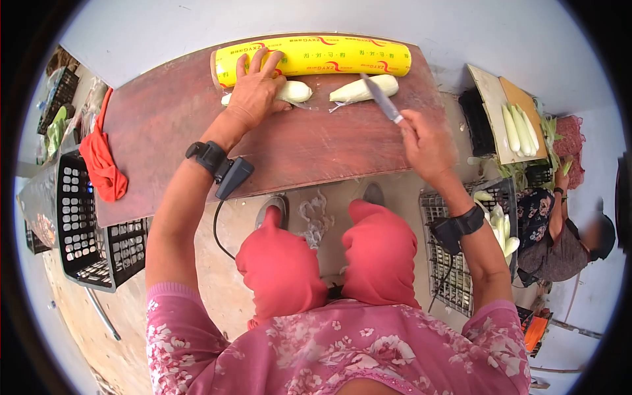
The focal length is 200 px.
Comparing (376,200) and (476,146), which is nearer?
(376,200)

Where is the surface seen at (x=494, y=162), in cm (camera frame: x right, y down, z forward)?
(103.8, -24.8, 88.8)

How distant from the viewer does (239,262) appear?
280mm

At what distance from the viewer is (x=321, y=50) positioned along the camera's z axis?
11.74 inches

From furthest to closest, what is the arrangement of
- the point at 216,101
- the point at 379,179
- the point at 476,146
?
1. the point at 476,146
2. the point at 379,179
3. the point at 216,101

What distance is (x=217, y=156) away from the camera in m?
0.25

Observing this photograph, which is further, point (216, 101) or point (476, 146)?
point (476, 146)

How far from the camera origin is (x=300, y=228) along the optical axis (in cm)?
66.0

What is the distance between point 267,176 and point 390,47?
379 mm

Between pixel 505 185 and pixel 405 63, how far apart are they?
2.170 feet

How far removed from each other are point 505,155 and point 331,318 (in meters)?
0.78

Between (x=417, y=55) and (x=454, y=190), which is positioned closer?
(x=454, y=190)

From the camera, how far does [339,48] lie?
0.30 meters

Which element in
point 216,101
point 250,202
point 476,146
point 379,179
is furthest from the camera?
point 476,146

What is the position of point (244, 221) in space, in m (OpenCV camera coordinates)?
(-0.259, 0.059, 0.631)

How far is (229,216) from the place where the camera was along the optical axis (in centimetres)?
62.6

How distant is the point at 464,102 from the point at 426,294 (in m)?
1.01

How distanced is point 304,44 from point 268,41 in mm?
68

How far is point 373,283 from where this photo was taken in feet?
0.90

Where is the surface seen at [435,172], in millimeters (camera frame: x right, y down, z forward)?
(168, -46, 268)

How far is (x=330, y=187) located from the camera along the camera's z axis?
67.9 cm

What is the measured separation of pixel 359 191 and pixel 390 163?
28.8 cm

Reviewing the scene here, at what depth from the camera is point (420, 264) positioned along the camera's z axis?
0.76 meters
